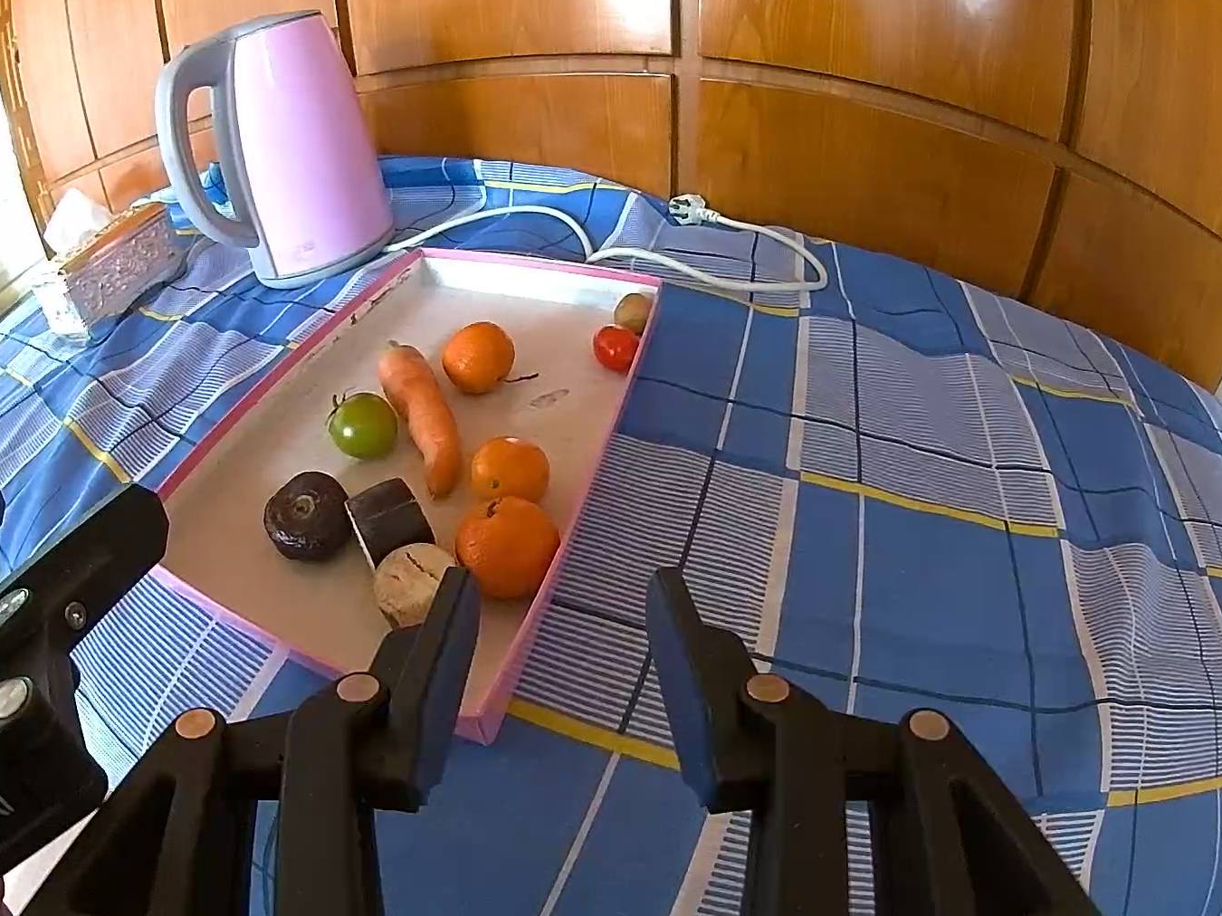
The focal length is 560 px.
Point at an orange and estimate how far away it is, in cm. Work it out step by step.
Location: (505, 538)
Edges: (478, 504), (539, 585)
Apparent span = √((539 − 478)² + (585 − 504)²) = 101 px
Real span ≈ 3.7 cm
Depth = focal length × real span ÷ apparent span = 560 × 3.7 ÷ 101 = 20.5 cm
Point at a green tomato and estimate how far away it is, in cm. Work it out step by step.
Location: (364, 424)
Edges: (349, 396), (379, 456)
Apparent span = √((379 − 349)² + (456 − 396)²) = 67 px
Real span ≈ 3.3 cm
Depth = focal length × real span ÷ apparent span = 560 × 3.3 ÷ 67 = 27.6 cm
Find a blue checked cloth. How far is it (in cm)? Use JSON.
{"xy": [927, 489], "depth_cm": 24.7}
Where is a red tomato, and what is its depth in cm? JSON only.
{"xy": [615, 346], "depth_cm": 31.2}
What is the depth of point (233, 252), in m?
0.535
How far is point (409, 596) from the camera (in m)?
0.185
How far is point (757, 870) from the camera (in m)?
0.046
